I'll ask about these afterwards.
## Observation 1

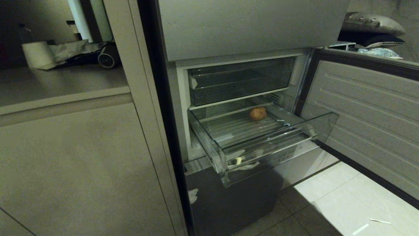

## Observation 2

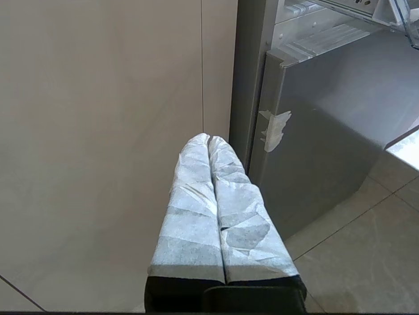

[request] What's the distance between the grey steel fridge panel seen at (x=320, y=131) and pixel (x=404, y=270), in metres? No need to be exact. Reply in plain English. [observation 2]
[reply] Straight line: 0.75 meters.
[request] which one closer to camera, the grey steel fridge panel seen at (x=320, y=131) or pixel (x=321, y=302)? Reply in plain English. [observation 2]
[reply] That would be the grey steel fridge panel seen at (x=320, y=131).
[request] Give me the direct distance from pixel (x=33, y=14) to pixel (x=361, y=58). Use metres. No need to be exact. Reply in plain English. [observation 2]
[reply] Approximately 0.56 meters.
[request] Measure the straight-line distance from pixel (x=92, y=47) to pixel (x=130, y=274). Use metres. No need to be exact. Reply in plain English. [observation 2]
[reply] That's roughly 0.67 meters.
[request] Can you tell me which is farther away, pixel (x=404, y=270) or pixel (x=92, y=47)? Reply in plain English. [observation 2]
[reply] It's pixel (x=404, y=270).
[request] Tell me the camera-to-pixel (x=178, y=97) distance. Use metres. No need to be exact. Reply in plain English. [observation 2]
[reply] The depth is 0.50 meters.
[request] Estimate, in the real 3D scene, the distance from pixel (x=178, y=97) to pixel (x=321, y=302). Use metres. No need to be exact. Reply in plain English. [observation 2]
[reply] Somewhere around 0.90 meters.
